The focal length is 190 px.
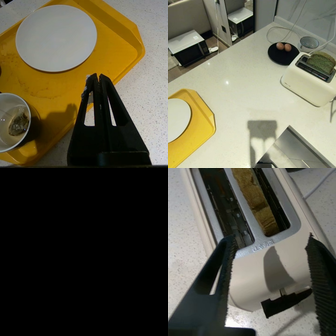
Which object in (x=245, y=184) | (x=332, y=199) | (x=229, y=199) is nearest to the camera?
(x=245, y=184)

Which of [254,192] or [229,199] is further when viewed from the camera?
[229,199]

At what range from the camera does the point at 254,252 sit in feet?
0.59

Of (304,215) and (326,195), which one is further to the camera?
(326,195)

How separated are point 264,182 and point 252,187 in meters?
0.05

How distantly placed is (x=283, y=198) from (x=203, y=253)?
223 millimetres

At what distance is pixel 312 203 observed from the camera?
0.39 m

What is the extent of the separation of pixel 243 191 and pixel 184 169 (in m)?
0.10

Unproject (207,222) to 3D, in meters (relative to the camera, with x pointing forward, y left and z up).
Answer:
(0.198, 0.047, 0.031)

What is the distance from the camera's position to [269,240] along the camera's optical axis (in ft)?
0.59

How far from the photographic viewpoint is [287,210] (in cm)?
18.5

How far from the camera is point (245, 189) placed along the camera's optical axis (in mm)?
164

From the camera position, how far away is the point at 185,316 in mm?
71

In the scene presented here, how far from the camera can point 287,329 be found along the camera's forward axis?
0.30 metres

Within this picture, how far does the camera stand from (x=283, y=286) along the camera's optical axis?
0.574ft

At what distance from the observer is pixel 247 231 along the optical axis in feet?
0.64

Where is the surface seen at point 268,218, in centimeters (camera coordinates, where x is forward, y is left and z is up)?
(17.4, -1.5, 3.2)

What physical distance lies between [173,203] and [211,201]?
0.24 metres

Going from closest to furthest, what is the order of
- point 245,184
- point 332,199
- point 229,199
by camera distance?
point 245,184 → point 229,199 → point 332,199

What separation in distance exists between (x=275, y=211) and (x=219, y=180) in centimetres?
7.7

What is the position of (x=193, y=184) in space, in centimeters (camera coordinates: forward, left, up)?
(21.4, 6.7, 7.9)

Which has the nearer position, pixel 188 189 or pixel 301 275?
pixel 301 275

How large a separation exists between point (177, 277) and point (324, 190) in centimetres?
34.9
